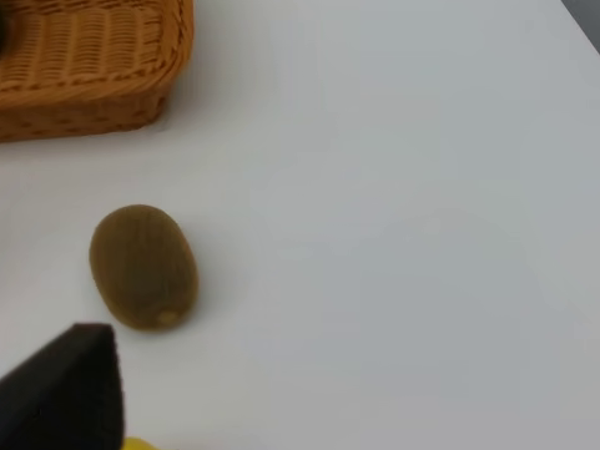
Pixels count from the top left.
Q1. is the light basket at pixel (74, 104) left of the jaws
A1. Yes.

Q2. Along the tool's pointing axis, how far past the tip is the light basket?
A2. 36.0 cm.

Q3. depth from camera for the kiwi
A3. 39.4 cm.

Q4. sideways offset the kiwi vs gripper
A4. Left by 10.8 cm.

